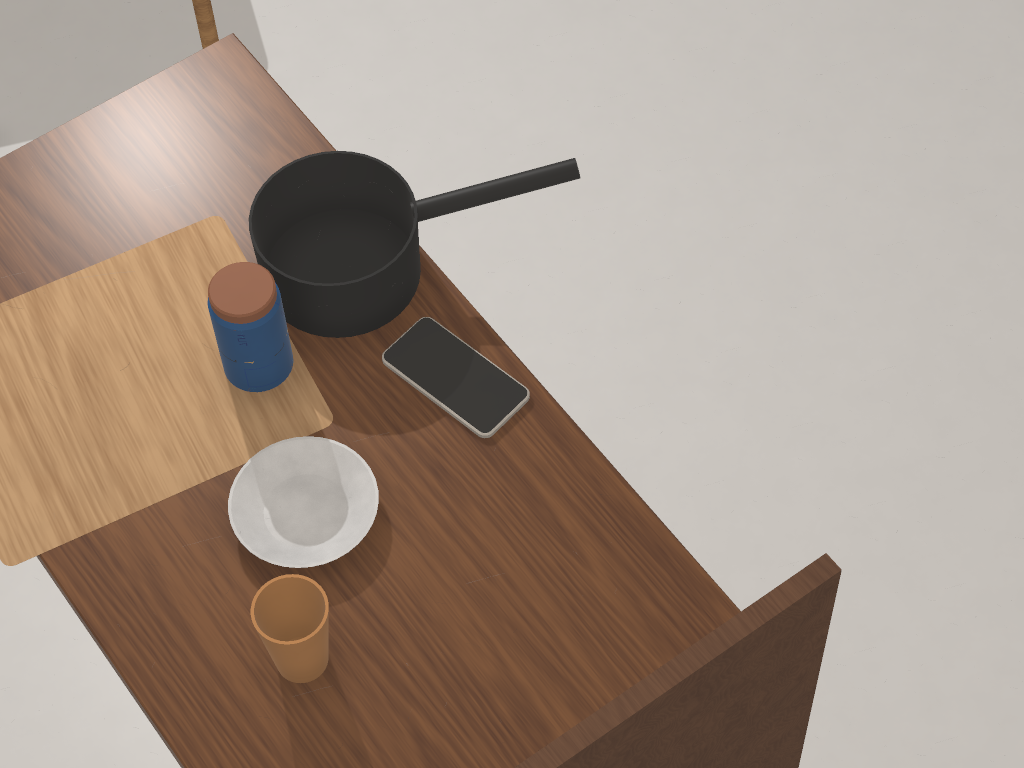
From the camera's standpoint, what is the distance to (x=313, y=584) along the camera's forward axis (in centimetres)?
193.7

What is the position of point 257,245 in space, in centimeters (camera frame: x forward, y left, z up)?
(219.9, 25.9, 14.1)

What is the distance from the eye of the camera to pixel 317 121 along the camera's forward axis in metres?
3.470

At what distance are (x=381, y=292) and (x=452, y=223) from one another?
1202 millimetres

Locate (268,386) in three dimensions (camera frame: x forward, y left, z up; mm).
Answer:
(2160, 244, -2)

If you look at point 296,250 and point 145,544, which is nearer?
point 145,544

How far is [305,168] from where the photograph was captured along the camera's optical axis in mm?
2222

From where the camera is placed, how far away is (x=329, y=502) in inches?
82.52

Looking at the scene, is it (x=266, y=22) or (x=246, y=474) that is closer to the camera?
(x=246, y=474)

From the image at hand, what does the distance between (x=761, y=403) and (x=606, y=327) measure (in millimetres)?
263

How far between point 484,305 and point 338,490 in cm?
119.2

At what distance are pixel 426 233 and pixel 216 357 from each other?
1.178 metres

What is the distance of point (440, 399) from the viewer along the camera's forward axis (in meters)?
2.152

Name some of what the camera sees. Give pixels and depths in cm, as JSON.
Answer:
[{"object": "jar", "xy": [250, 327], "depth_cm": 207.1}, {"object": "phone", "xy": [456, 377], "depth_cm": 216.5}]

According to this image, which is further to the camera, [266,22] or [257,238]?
[266,22]

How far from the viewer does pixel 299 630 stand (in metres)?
2.010

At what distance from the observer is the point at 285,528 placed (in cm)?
208.2

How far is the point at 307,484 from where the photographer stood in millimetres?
2108
